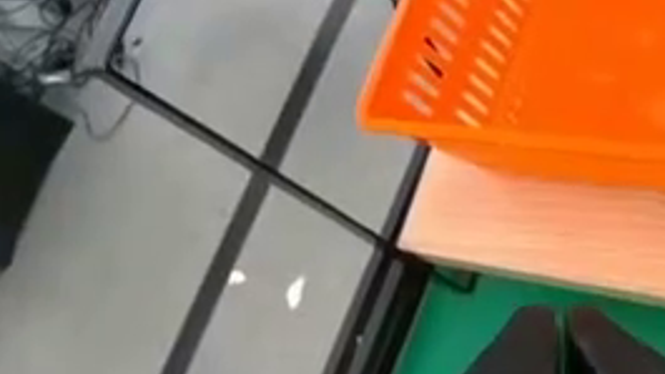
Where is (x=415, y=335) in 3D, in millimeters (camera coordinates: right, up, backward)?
(35, -62, -338)

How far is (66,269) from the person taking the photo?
1.995 metres

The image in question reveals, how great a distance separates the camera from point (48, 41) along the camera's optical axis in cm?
238.5

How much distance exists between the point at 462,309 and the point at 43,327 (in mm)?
1782

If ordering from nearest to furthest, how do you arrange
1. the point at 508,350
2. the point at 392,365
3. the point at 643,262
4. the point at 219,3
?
1. the point at 508,350
2. the point at 643,262
3. the point at 392,365
4. the point at 219,3

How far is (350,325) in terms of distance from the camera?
0.338 meters

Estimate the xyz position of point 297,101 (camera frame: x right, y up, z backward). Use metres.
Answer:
(-0.065, 0.178, -1.750)

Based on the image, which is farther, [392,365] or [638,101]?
[392,365]

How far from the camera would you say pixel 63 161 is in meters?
2.205

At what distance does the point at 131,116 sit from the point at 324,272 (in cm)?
83.1

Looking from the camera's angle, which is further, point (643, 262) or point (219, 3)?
point (219, 3)

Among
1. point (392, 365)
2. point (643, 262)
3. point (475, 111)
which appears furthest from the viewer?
point (392, 365)

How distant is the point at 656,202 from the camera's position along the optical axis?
241 mm

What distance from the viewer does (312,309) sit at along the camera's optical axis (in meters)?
1.476

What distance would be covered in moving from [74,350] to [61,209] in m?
0.407

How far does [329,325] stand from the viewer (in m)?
1.436

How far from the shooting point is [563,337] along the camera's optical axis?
0.295 ft

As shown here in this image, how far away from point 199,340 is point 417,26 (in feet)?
4.684

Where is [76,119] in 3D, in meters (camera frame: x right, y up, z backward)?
(-0.645, 0.174, -2.262)

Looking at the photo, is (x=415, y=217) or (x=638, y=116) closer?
(x=638, y=116)

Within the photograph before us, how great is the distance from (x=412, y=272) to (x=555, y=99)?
9.7cm

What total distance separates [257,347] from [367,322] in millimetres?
1219

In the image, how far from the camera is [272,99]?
1807 mm
